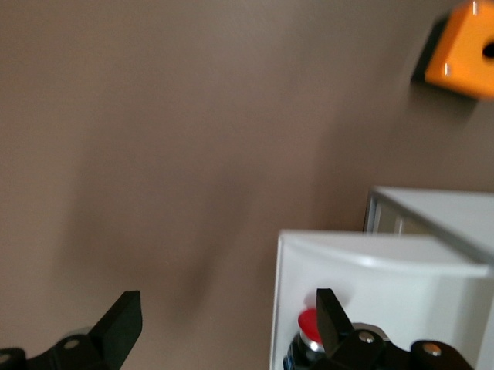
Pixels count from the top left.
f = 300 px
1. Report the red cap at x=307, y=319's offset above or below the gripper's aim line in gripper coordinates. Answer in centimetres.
down 5.9 centimetres
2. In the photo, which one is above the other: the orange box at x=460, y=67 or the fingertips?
the orange box at x=460, y=67
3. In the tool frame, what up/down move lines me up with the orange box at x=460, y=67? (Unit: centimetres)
up 16.2 centimetres
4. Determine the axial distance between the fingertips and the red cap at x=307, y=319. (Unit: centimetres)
7.4 centimetres
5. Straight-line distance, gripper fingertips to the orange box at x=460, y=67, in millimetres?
312 millimetres
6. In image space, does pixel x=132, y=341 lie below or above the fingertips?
below
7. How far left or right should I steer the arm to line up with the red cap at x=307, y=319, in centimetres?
right 6.0 centimetres
